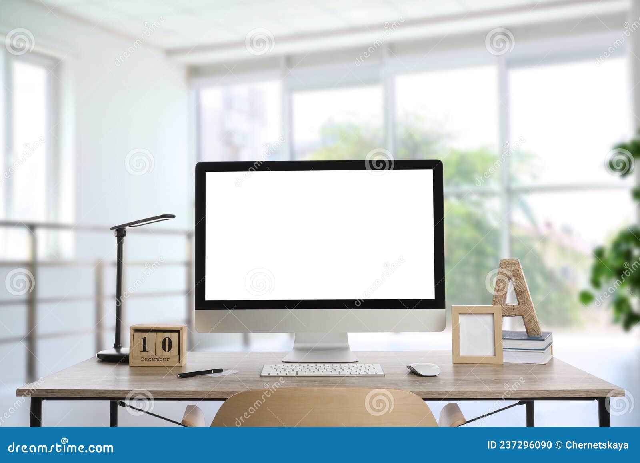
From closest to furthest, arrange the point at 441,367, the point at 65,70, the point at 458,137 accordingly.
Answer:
1. the point at 441,367
2. the point at 65,70
3. the point at 458,137

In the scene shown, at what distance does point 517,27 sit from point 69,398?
5.03 metres

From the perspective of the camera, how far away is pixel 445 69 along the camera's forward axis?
523cm

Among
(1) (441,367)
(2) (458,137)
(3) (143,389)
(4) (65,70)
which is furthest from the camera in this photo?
(2) (458,137)

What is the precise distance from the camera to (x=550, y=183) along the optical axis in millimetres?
4934

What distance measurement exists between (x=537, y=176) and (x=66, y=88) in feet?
13.6

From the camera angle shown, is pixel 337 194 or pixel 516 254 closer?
pixel 337 194

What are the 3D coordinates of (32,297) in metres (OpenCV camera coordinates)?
(-1.91, 0.44, 3.61)

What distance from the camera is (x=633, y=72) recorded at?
4312mm

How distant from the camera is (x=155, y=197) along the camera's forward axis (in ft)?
17.6

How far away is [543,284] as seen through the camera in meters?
4.94

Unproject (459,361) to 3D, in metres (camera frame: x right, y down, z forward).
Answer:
(0.36, 0.33, 1.38)

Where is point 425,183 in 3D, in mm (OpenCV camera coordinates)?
(276, -126, 1414)

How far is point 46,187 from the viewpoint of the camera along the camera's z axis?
4.23 metres

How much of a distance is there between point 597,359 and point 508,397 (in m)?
3.32

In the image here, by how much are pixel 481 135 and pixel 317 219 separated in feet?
13.5

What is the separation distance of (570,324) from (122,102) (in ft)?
14.9

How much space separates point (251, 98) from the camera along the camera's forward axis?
5855 millimetres

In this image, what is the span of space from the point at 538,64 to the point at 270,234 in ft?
14.7

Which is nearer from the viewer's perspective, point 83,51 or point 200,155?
point 83,51

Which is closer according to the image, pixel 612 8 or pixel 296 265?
pixel 296 265

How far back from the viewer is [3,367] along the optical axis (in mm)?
3547

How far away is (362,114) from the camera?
17.7 ft
